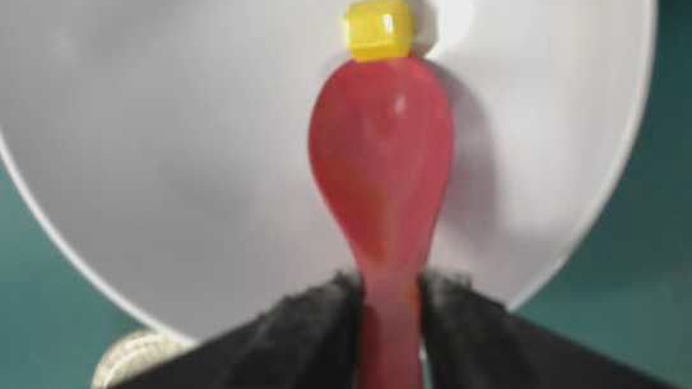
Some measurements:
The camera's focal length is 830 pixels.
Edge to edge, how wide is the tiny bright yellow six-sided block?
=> 1.7 cm.
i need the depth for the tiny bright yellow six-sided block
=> 21.2 cm.
